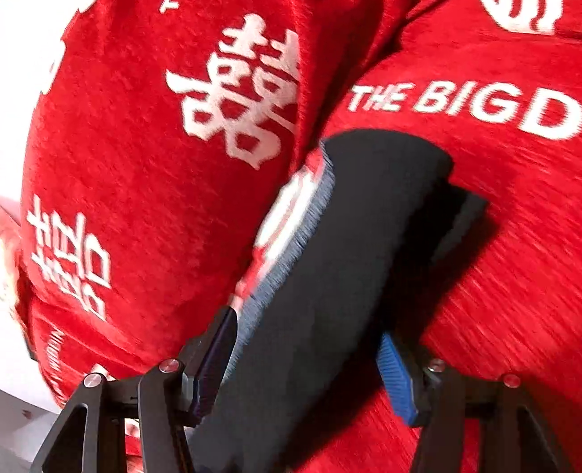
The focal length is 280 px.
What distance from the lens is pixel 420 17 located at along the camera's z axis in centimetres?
21.8

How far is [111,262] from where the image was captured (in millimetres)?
392

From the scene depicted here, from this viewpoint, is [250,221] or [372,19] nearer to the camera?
[372,19]

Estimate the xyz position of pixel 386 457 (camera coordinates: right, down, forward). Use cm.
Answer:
(4.1, 9.6, 8.7)

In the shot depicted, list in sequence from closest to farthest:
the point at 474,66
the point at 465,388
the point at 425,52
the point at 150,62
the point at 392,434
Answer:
the point at 465,388, the point at 392,434, the point at 474,66, the point at 425,52, the point at 150,62

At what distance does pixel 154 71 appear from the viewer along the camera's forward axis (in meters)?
0.29

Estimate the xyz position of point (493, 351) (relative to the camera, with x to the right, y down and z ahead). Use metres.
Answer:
(0.070, 0.040, 0.072)

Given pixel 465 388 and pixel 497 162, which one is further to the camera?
pixel 497 162

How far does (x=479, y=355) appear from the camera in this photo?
0.08 meters

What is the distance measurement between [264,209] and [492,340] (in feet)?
1.07

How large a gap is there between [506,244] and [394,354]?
0.197 feet

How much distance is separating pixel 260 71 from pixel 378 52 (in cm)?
14.0

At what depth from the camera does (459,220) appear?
0.10 metres

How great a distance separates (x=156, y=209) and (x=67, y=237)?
0.23m

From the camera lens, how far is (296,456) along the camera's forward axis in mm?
138

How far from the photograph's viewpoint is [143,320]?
0.43 m

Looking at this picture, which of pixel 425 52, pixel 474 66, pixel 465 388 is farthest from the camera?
pixel 425 52

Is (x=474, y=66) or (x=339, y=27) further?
(x=339, y=27)

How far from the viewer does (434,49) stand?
186mm

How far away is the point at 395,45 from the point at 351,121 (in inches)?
4.92

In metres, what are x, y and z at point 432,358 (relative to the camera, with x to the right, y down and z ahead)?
(0.046, 0.040, 0.075)

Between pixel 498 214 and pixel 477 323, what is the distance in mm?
45

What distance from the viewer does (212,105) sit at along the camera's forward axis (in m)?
0.30
